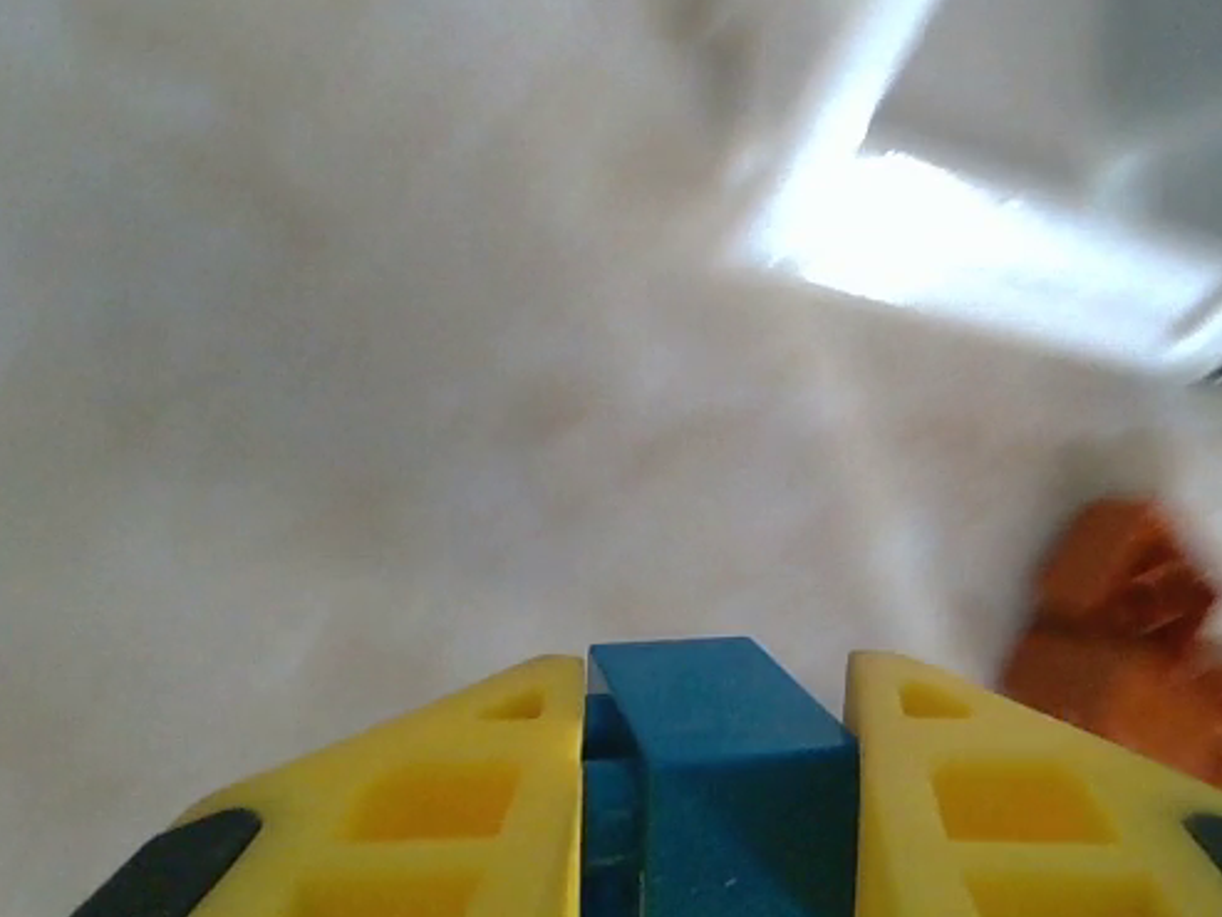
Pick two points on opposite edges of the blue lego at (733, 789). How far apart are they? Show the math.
Physical size: about 2.0 cm
Edges: (586, 789), (856, 789)
Size in the image = 856 - 586 = 270 px
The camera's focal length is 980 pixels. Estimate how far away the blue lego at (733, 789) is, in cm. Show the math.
Distance = focal length * physical size / size in the image = 980 * 2.0 / 270 = 7.3 cm
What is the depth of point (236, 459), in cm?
15.9
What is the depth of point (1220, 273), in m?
0.196
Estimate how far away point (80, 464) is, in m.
0.149
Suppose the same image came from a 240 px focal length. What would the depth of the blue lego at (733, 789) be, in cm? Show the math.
Distance = focal length * physical size / size in the image = 240 * 2.0 / 270 = 1.8 cm
